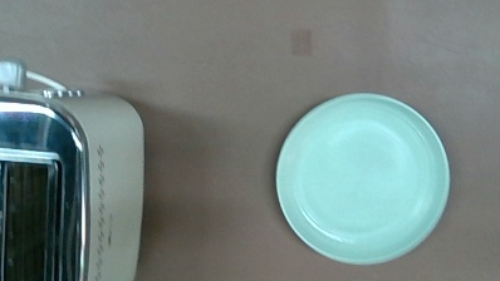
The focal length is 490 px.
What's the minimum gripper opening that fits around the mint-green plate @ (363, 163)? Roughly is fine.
Something like 20 cm.

